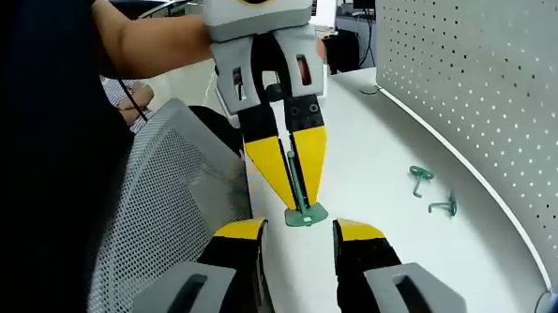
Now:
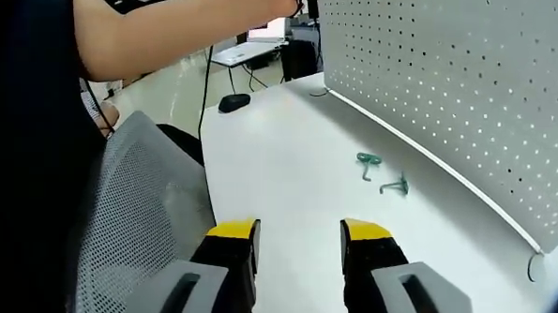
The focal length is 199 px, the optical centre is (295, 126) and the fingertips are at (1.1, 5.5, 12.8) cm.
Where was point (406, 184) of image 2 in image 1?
[455, 205]
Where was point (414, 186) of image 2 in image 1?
[461, 208]
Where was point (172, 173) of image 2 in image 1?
[208, 166]
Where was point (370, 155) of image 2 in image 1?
[423, 169]
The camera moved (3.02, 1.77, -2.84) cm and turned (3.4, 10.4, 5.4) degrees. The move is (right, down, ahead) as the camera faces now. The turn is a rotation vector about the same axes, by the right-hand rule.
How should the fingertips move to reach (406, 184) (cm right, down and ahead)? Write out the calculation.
In image 1: (455, 205)
Lens distortion: too large to triangulate
Estimated depth ~ 26.0 cm
Right of the camera ~ 16.8 cm
Down from the camera ~ 8.7 cm
From the fingertips = (right, down, depth) - fingertips = (16.8, 8.7, 26.0) - (1.1, 5.5, 12.8) = (15.7, 3.2, 13.2) cm
Is that point where the fingertips would close? no
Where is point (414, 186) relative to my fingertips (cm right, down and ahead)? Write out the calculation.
In image 1: (461, 208)
Lens distortion: too large to triangulate
Estimated depth ~ 26.5 cm
Right of the camera ~ 18.8 cm
Down from the camera ~ 9.5 cm
From the fingertips = (right, down, depth) - fingertips = (18.8, 9.5, 26.5) - (1.1, 5.5, 12.8) = (17.7, 4.0, 13.7) cm
Is that point where the fingertips would close? no
